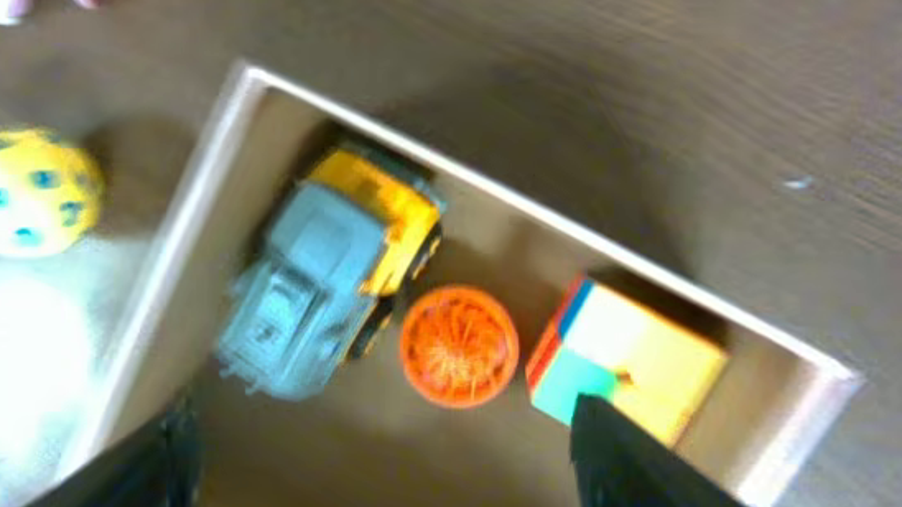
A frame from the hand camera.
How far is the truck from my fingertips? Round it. 4 inches
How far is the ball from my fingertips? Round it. 9 inches
